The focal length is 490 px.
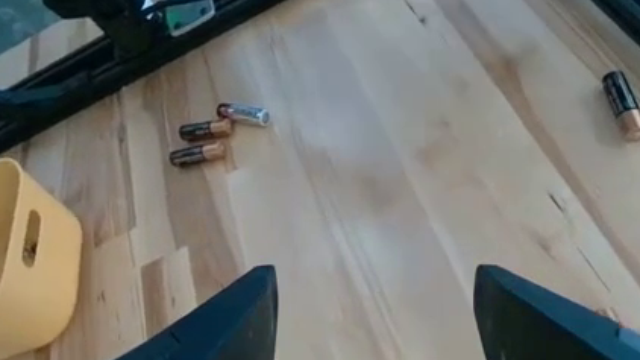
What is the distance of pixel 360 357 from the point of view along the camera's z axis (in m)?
0.298

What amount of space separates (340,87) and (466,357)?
0.778ft

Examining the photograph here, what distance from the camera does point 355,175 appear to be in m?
0.367

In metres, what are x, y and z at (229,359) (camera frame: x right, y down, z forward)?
(-0.013, 0.026, 0.070)

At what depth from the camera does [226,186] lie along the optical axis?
0.407m

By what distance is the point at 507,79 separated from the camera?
0.361 m

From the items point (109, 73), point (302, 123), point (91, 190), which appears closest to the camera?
point (302, 123)

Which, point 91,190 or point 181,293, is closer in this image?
point 181,293

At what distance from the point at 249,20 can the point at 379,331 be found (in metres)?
0.345

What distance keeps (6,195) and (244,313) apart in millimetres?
431

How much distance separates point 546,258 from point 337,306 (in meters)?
0.133

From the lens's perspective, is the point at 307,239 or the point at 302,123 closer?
the point at 307,239

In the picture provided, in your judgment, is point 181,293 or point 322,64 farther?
point 322,64

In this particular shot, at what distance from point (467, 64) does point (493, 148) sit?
81 mm

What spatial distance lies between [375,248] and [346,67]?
0.562ft

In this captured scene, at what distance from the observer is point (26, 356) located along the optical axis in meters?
0.394

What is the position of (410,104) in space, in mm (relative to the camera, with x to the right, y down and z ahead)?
(70, -58, 382)

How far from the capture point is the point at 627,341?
6.7cm

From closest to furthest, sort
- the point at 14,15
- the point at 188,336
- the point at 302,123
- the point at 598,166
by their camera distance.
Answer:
the point at 188,336, the point at 598,166, the point at 302,123, the point at 14,15

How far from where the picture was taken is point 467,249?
0.308 meters

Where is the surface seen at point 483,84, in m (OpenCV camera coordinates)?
(0.122, -0.071, 0.367)

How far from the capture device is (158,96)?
49.8 centimetres

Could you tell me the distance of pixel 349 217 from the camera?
1.150 ft
